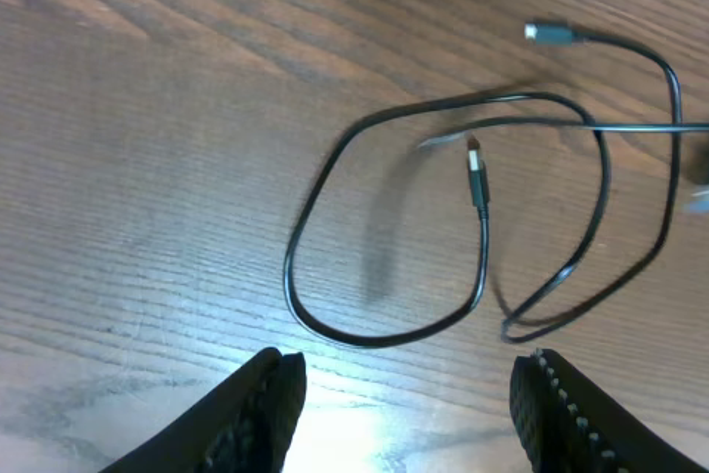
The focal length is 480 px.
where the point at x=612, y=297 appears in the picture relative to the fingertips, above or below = above
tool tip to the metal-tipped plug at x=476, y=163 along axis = 203 millimeters
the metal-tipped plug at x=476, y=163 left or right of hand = right
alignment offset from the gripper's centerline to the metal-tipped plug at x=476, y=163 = right: 41 millimeters and down: 32 millimeters
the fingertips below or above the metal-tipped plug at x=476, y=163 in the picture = below
